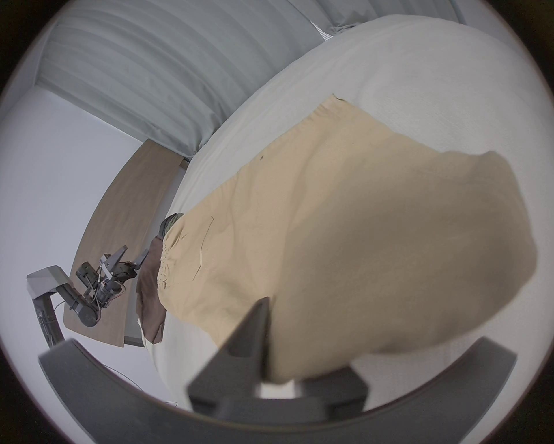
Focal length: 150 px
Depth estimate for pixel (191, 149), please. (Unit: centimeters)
114.5 centimeters
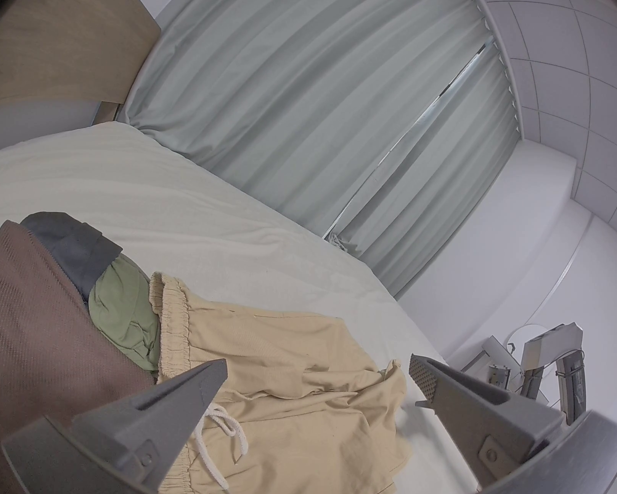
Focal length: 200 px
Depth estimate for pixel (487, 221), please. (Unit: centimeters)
167.9 centimeters
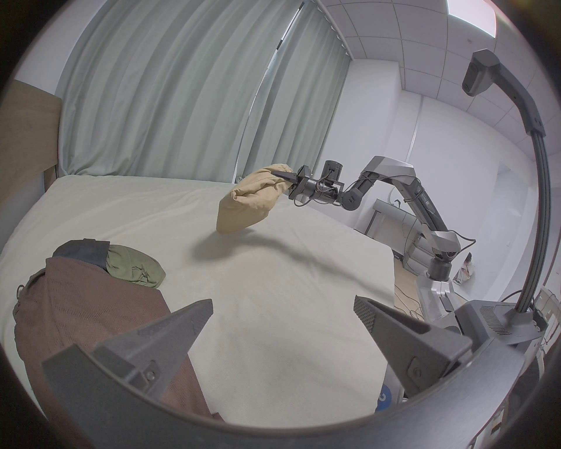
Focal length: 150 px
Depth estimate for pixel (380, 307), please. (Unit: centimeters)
6.9 centimeters
